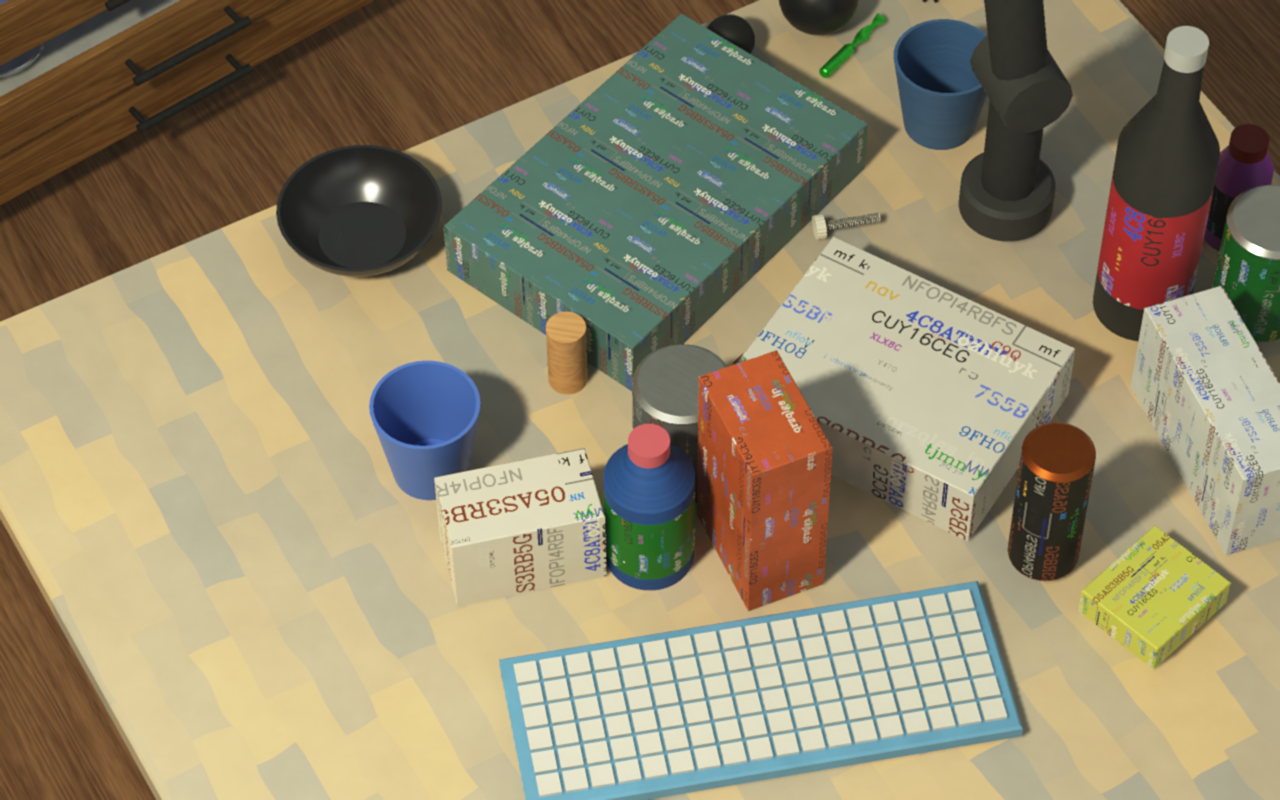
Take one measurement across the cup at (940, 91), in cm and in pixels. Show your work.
Actual span: about 10.5 cm
Endpoints: (940, 19), (940, 149)
Span in pixels = 149 - 19 = 130 px
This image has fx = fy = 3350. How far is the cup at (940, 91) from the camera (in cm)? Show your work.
Depth = focal length * actual span / span in pixels = 3350 * 10.5 / 130 = 270.6 cm
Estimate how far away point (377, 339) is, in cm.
262.3
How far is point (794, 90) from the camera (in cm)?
270.2
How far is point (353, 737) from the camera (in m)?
2.404
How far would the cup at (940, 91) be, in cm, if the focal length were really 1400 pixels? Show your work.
Depth = focal length * actual span / span in pixels = 1400 * 10.5 / 130 = 113.1 cm
